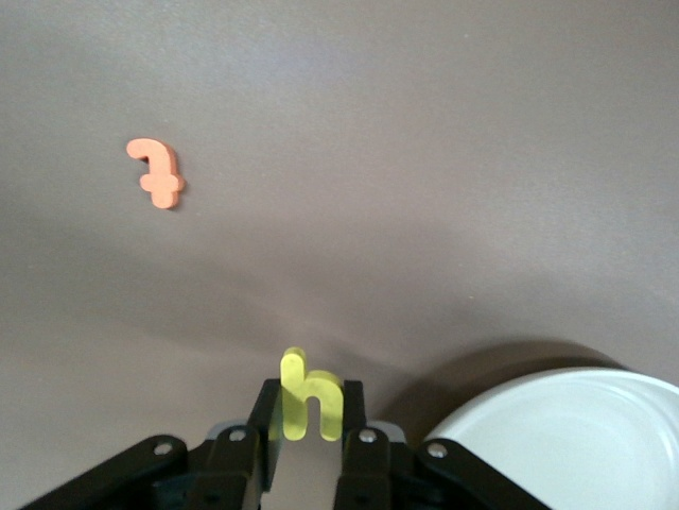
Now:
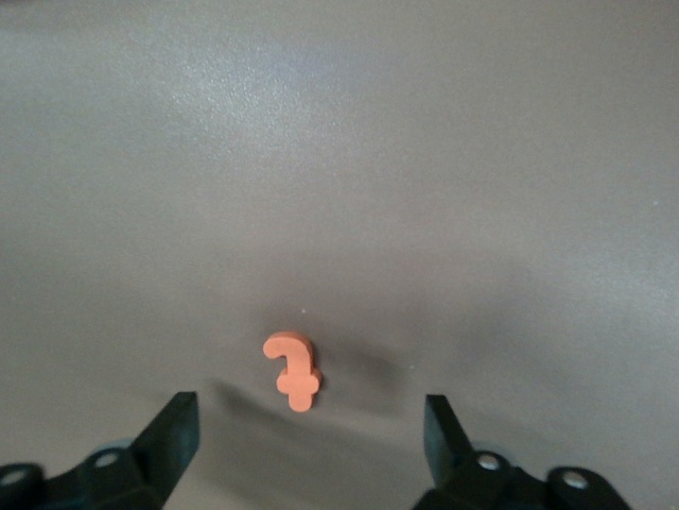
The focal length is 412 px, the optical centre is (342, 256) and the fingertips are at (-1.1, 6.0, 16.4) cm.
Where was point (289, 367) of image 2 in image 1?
[151, 167]
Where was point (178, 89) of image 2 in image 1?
out of view
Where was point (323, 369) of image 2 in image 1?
[185, 176]
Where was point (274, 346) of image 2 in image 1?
[137, 147]
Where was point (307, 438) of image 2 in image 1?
[167, 233]
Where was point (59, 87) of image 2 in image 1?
out of view
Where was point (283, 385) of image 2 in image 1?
[146, 183]
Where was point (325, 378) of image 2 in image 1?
[187, 184]
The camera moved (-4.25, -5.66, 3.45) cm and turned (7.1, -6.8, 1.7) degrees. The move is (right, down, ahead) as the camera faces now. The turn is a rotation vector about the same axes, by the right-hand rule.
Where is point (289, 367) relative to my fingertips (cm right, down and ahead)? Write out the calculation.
Match in image 1: (151, 167)
Lens distortion: small
With the camera's turn undone = (151, 167) rotated by (-7.1, 6.8, -1.7) degrees = (209, 227)
Disparity in y = 227 - 367 = -140 px
Pixels from centre = 227 - 256 = -29 px
Depth = (focal length * move down - pixels from centre * move ahead) / disparity = (412 * (-5.66) - (-29) * 3.45) / (-140) = (-2331.92 - (-100.05)) / (-140) = -2231.87 / (-140) = 15.9 cm
Right of the camera = (x - centre x) * depth / focal length = (289 - 342) * 15.9 / 412 = -2.0 cm
Down from the camera = (y - centre y) * depth / focal length = (367 - 256) * 15.9 / 412 = 4.3 cm
From the fingertips = (right, down, depth) - fingertips = (-2.0, 4.3, 15.9) - (-1.1, 6.0, 16.4) = (-0.9, -1.7, -0.5) cm
Between the fingers? maybe
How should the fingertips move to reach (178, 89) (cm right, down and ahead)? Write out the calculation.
Match in image 1: out of view, so can't triangulate
Depth by eye ~ 15.7 cm
Right of the camera = (x - centre x) * depth / focal length = (178 - 342) * 15.7 / 412 = -6.2 cm
Down from the camera = (y - centre y) * depth / focal length = (89 - 256) * 15.7 / 412 = -6.4 cm
From the fingertips = (right, down, depth) - fingertips = (-6.2, -6.4, 15.7) - (-1.1, 6.0, 16.4) = (-5.1, -12.4, -0.7) cm
Between the fingers? no
